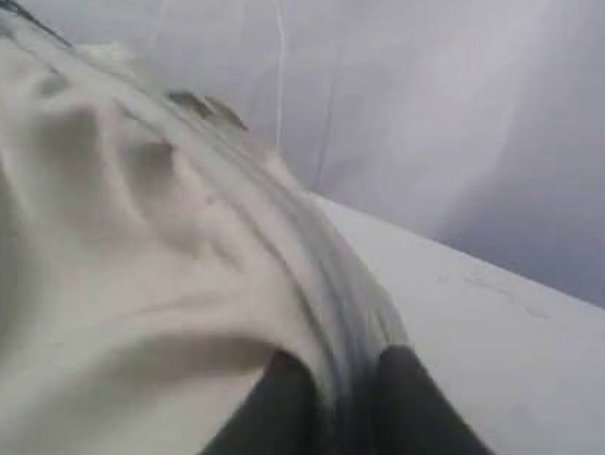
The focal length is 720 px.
Of the spot at pixel (x=531, y=82) and the spot at pixel (x=430, y=204), which sits deeper in the scene?
Answer:
spot at pixel (x=430, y=204)
Of the spot at pixel (x=187, y=65) and the spot at pixel (x=591, y=445), which sits deeper in the scene?
Answer:
spot at pixel (x=187, y=65)
Based on this photo, what's the distance between the spot at pixel (x=450, y=340) and the spot at pixel (x=531, y=82) in millimeters? Number only.
Answer:
193
The spot at pixel (x=528, y=10) — depth in millimeters? Number only.
Answer:
482
How far does the spot at pixel (x=450, y=340) lie from the point of view of this shot in millimeters? Number only.
Answer:
513
Are the camera and the spot at pixel (x=539, y=37) separated by more than 1000 millimetres?
Answer:
No.
Find the distance between the spot at pixel (x=187, y=65) and the spot at pixel (x=528, y=10). Use millimeters. Number only.
Answer:
319
